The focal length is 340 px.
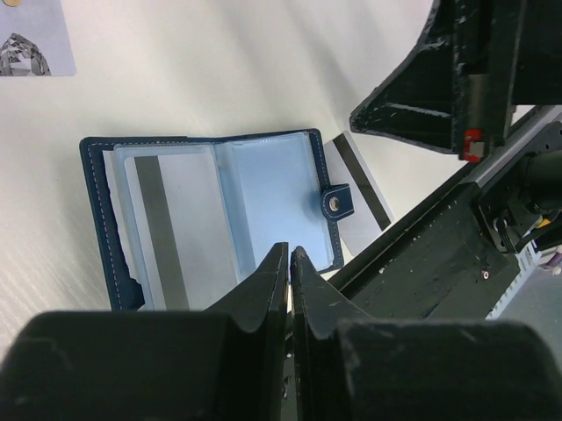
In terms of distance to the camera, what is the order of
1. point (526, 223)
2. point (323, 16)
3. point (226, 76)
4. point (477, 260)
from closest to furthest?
point (226, 76), point (323, 16), point (477, 260), point (526, 223)

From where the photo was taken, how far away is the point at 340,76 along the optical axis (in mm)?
269

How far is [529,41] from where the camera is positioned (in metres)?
0.15

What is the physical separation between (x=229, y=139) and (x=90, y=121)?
3.08 inches

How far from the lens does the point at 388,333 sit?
33mm

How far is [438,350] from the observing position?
0.03 meters

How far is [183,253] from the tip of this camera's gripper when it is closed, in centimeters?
6.3

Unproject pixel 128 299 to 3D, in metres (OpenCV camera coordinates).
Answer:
(-0.075, 0.042, 0.163)

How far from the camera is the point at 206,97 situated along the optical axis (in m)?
0.22

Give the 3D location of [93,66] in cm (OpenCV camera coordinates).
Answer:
(-10.7, -8.1, 18.9)

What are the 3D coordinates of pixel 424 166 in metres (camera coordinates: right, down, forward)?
(0.126, -0.041, 0.310)

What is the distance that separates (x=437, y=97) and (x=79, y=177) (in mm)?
206

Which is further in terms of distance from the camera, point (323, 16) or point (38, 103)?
point (323, 16)

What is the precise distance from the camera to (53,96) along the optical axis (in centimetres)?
17.9

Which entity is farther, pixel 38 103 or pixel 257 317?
pixel 38 103

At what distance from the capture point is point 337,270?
257 mm

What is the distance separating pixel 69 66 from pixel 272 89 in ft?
0.40

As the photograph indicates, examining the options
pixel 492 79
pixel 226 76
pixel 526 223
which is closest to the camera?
pixel 492 79

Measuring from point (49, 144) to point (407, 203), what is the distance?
0.857 ft

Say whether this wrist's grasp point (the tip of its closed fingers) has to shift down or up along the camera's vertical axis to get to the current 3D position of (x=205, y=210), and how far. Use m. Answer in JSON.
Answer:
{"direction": "up", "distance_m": 0.019}

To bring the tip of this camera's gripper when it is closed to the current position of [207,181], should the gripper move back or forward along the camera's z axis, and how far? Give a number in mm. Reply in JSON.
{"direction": "forward", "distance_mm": 47}

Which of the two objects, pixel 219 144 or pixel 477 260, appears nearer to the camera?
pixel 219 144

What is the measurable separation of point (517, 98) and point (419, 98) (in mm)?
52

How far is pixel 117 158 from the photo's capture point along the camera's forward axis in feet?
0.53

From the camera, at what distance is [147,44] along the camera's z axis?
20.3 centimetres

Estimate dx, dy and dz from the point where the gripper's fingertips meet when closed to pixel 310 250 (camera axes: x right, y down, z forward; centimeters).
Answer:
(1.6, 0.8, 8.7)

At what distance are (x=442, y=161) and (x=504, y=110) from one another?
164 millimetres
